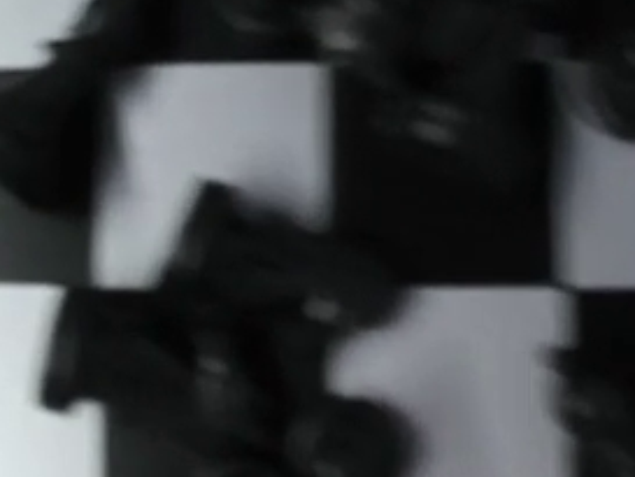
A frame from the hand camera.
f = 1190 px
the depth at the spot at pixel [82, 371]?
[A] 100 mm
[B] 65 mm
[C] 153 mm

C

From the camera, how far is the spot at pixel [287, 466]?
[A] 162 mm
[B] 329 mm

A

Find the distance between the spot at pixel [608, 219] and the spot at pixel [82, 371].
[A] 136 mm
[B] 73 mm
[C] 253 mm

B

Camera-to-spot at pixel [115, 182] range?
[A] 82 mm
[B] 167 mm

B

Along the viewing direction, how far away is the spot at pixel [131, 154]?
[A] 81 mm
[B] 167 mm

B

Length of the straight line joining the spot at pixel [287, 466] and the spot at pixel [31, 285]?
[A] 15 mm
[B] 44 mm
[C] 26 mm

B

